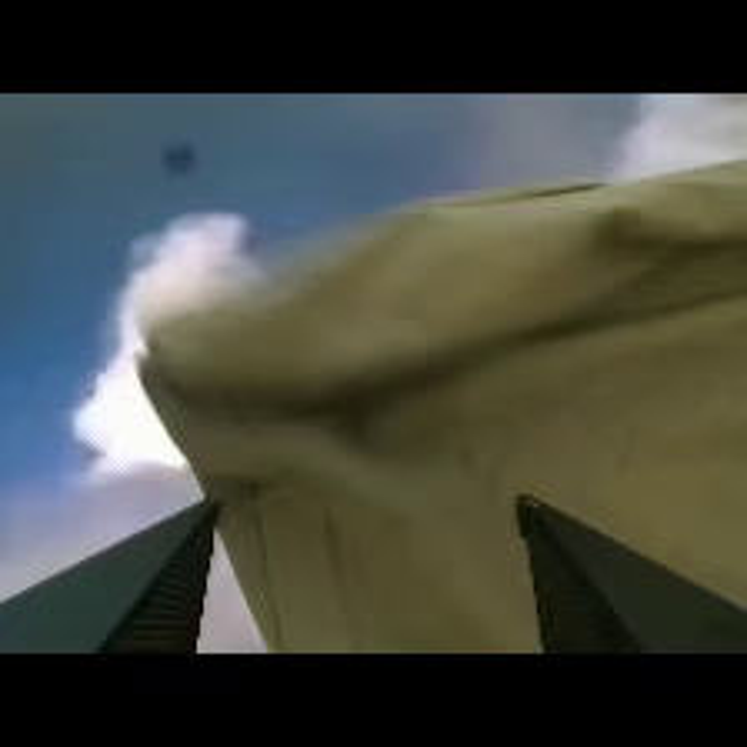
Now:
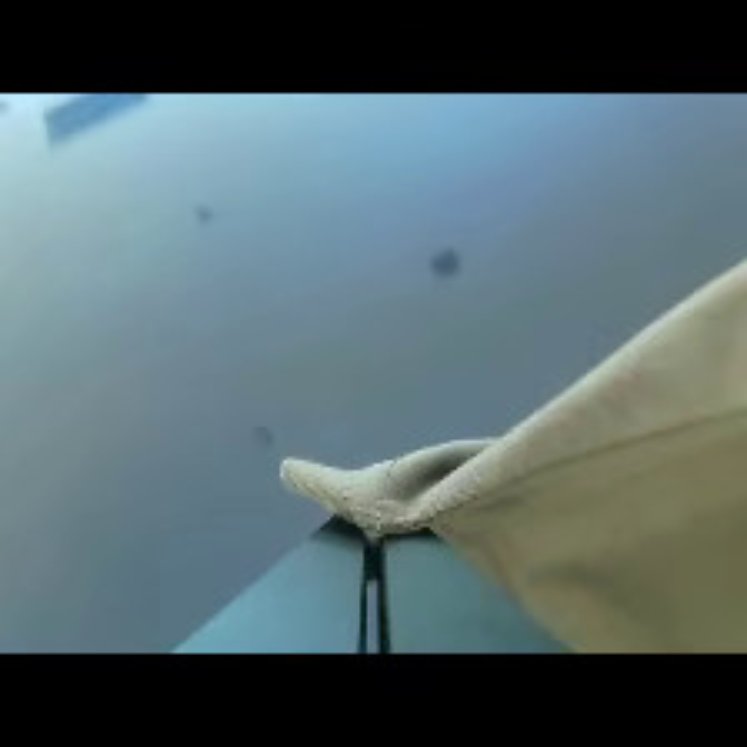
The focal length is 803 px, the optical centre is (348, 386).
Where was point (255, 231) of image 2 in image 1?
out of view
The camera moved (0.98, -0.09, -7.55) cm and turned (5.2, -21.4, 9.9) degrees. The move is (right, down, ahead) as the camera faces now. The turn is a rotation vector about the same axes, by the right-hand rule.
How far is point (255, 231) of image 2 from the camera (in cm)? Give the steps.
Same point in image 1: out of view, so can't triangulate
Depth by eye: about 41.5 cm
